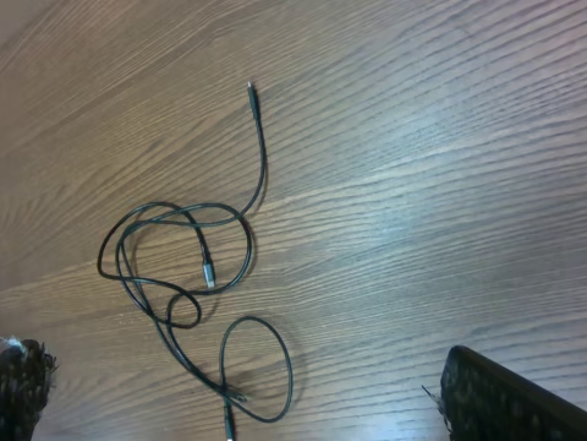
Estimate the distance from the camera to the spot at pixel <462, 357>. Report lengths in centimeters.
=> 9.2
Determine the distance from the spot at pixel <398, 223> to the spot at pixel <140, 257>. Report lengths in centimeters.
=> 32.7
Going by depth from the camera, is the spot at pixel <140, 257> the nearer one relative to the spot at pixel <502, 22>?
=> nope
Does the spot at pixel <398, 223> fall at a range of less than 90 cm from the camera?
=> yep
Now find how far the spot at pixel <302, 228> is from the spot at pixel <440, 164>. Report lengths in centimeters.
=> 14.7
